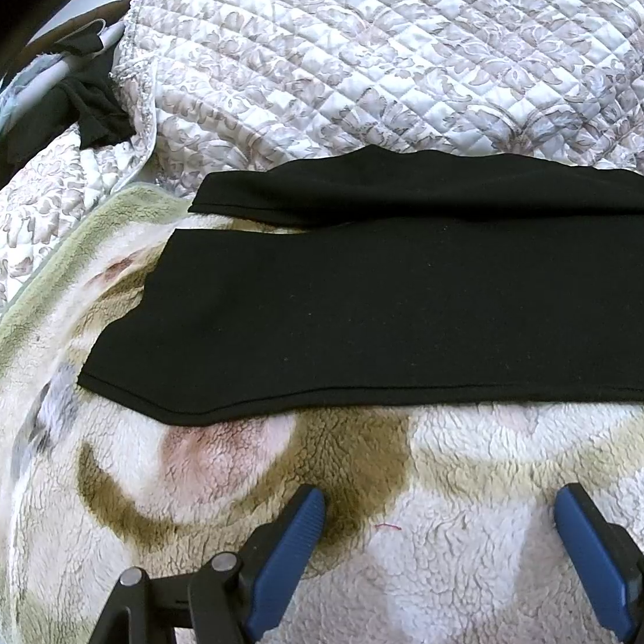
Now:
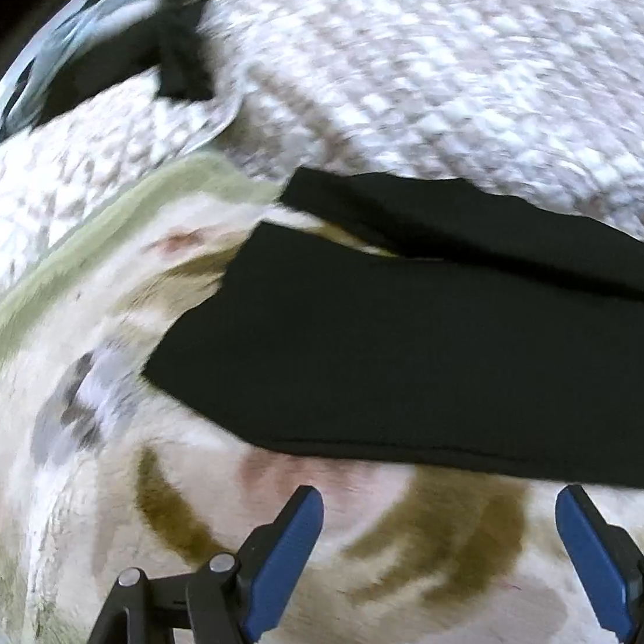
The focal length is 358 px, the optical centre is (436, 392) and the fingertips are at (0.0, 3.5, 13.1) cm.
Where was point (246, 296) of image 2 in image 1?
[169, 298]
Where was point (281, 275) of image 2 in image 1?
[193, 272]
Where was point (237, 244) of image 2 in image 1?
[157, 255]
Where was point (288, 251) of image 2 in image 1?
[202, 250]
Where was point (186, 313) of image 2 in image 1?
[110, 324]
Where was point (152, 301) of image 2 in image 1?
[90, 324]
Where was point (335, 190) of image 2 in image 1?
[239, 185]
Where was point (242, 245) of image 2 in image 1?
[160, 255]
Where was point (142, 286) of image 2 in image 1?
[83, 314]
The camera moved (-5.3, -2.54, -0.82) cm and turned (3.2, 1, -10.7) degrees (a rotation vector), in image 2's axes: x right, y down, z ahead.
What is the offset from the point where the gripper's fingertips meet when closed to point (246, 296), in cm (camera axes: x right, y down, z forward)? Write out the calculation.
In image 1: (169, 298)
Lens distortion: too large to triangulate
Depth by eye ~ 18.4 cm
Right of the camera ~ -11.2 cm
Down from the camera ~ -5.7 cm
From the fingertips = (right, down, depth) - fingertips = (-11.2, -5.7, 18.4) - (0.0, 3.5, 13.1) = (-11.2, -9.2, 5.3) cm
If I closed now, would that point be between the fingertips? no
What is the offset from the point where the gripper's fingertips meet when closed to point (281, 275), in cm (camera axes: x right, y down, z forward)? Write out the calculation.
In image 1: (193, 272)
Lens distortion: too large to triangulate
Depth by eye ~ 19.8 cm
Right of the camera ~ -9.6 cm
Down from the camera ~ -7.3 cm
From the fingertips = (right, down, depth) - fingertips = (-9.6, -7.3, 19.8) - (0.0, 3.5, 13.1) = (-9.6, -10.8, 6.7) cm
If I closed now, would that point be between the fingertips? no
